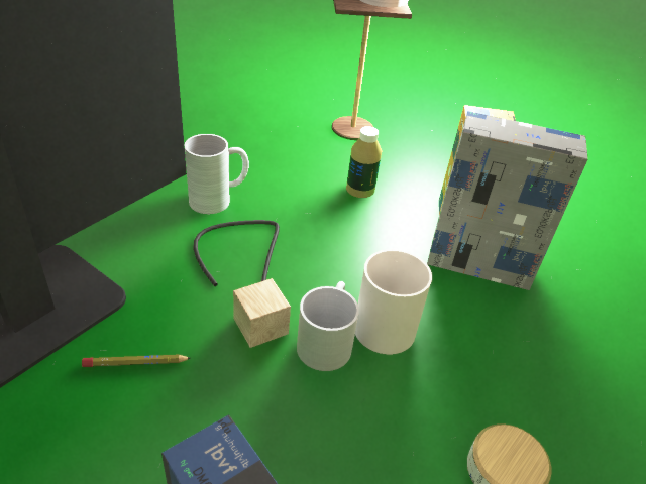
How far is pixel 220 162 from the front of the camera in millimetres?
911

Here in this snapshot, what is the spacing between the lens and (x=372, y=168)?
3.273ft

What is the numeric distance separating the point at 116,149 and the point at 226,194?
0.229 meters

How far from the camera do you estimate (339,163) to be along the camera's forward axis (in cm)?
110.9

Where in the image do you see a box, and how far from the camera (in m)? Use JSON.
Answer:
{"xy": [506, 199], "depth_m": 0.805}

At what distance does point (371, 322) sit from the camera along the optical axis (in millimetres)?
749

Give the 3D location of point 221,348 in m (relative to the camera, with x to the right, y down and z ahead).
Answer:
(-0.131, 0.137, 0.760)

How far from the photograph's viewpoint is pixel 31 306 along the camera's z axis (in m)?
0.740

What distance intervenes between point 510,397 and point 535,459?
10.8 centimetres

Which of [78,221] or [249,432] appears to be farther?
[78,221]

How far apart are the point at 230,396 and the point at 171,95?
1.336 feet

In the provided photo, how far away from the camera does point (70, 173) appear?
726mm

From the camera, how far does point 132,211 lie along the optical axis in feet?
3.126

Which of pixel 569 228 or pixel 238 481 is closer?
pixel 238 481

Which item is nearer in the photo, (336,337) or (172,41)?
(336,337)

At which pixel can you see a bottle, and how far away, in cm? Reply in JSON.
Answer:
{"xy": [364, 163], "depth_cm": 98.7}

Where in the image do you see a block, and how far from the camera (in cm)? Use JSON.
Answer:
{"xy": [261, 313], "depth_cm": 73.8}

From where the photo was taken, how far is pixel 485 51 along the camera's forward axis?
1.578 m

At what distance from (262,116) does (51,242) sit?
0.578 metres

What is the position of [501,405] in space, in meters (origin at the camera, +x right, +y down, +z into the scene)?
(0.221, 0.203, 0.730)
